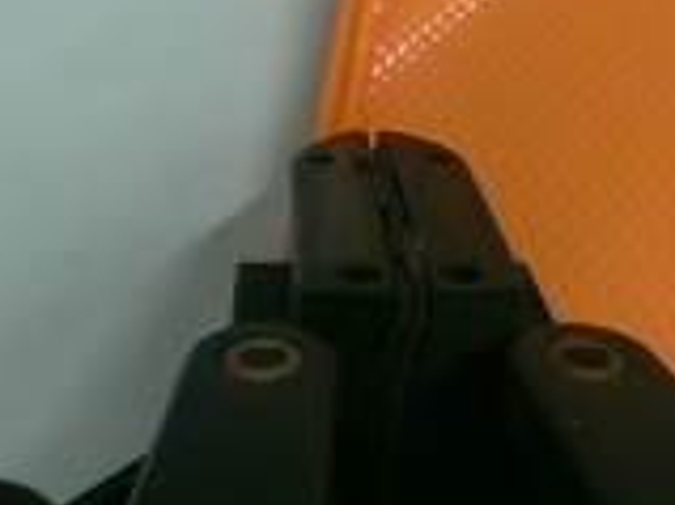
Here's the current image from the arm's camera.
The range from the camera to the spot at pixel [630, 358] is 7.1 centimetres.
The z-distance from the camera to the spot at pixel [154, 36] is 12.8 centimetres.
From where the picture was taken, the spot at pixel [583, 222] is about 11.3 centimetres away.
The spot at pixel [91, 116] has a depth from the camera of 12.3 centimetres.
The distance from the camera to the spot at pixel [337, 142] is 9.5 centimetres.
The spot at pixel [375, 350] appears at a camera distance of 7.5 centimetres.
